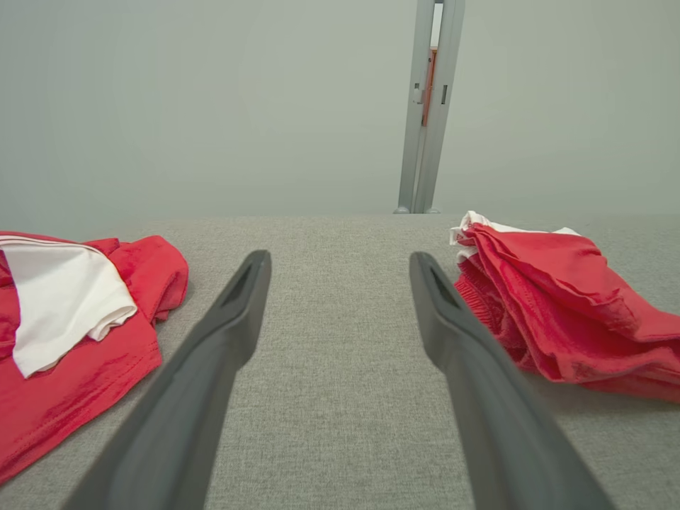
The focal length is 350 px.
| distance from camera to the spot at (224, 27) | 58.9 cm |
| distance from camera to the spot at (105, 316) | 24.8 cm |
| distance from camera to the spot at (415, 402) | 22.6 cm |
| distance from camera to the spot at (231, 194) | 75.3 cm |
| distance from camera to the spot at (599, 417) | 21.9 cm |
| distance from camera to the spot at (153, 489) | 5.0 cm |
